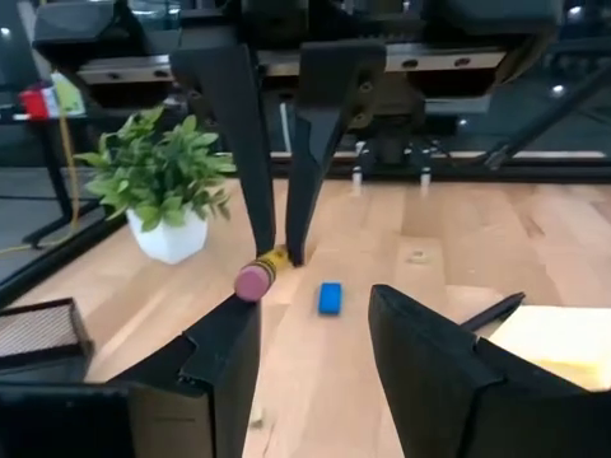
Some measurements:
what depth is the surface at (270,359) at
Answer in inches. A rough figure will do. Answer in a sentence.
From where the picture was taken, the surface at (270,359) is about 13 inches away.
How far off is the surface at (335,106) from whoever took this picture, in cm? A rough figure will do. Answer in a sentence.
The camera sees the surface at (335,106) at a depth of 15 centimeters.
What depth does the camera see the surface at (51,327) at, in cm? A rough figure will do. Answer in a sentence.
Looking through the camera, the surface at (51,327) is about 32 centimeters away.
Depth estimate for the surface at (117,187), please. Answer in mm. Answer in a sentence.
The surface at (117,187) appears at a camera distance of 403 millimeters.
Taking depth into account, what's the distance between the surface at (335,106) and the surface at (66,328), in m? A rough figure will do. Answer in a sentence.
The segment joining the surface at (335,106) and the surface at (66,328) has a length of 0.30 meters.
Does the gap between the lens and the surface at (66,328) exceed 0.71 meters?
no
